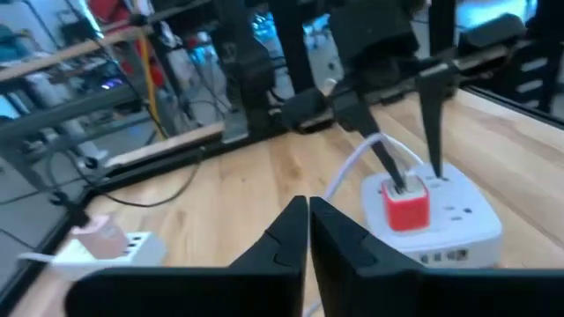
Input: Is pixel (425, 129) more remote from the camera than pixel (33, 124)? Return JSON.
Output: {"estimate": false}
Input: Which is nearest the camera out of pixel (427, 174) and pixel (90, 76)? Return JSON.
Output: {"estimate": "pixel (427, 174)"}
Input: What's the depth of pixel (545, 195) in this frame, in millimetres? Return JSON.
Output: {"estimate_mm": 279}
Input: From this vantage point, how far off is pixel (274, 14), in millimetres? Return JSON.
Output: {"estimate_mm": 819}
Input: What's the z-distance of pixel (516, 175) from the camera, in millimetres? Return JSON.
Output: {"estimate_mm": 309}
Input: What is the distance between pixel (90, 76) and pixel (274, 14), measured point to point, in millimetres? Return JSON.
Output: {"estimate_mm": 3871}
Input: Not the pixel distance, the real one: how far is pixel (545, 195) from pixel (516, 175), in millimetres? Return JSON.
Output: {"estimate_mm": 36}
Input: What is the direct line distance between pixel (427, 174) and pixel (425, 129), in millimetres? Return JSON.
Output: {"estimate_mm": 69}
